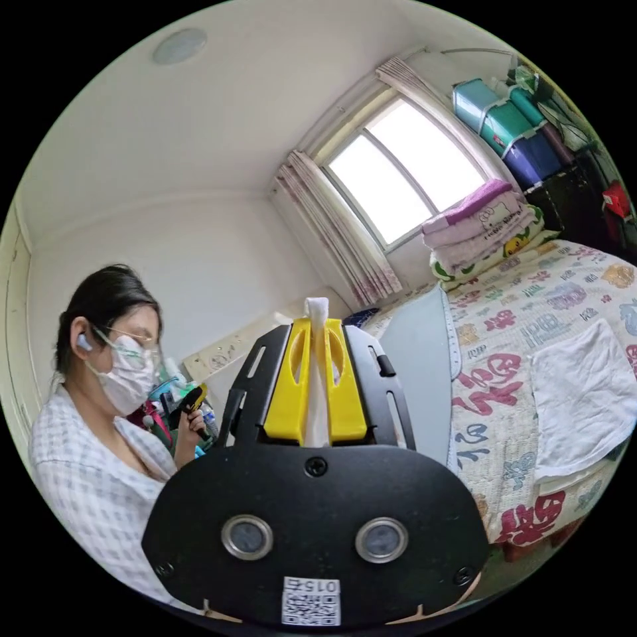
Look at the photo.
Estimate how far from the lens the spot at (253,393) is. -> Roughly 7.1 cm from the viewpoint.
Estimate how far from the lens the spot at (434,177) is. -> Roughly 155.4 cm from the viewpoint.
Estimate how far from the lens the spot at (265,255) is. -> Roughly 238.6 cm from the viewpoint.
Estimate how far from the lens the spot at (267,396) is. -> Roughly 7.0 cm from the viewpoint.
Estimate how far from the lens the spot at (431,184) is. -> Roughly 162.7 cm from the viewpoint.
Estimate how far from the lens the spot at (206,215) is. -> Roughly 201.1 cm from the viewpoint.
